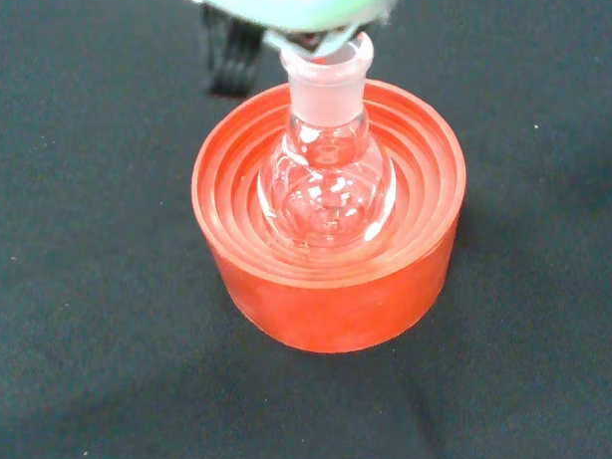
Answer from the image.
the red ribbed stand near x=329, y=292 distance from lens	0.187 m
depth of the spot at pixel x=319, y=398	0.215 m
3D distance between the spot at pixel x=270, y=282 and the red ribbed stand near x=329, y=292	0.019 m
